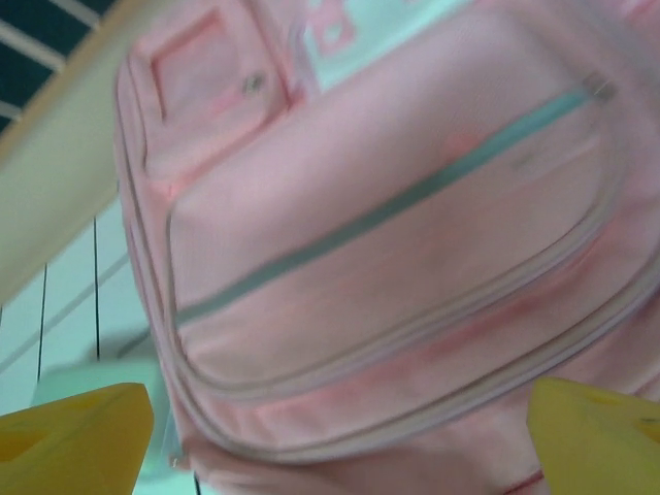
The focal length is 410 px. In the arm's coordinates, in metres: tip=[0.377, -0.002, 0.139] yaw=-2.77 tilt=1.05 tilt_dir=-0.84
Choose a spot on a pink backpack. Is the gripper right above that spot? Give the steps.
Pink backpack: pixel (372, 248)
Spot straight below the gripper: (453, 425)
Offset right in the picture ≈ -0.018 m
Offset up in the picture ≈ 0.073 m
Picture right, in the arm's axes = (cos(yaw), sin(yaw)) = (cos(-2.77), sin(-2.77)) = (-0.932, -0.363)
Picture up, in the arm's axes = (-sin(yaw), cos(yaw)) = (0.363, -0.932)
Move = offset right × picture right + offset up × picture up = -0.018 × (-0.932, -0.363) + 0.073 × (0.363, -0.932) = (0.043, -0.062) m
New position = tip + move = (0.377, -0.002) + (0.043, -0.062) = (0.420, -0.064) m
Distance to move = √(0.043² + (-0.062)²) = 0.075 m
Lined up (within 0.02 m)? 0.075 ≥ 0.02, so no
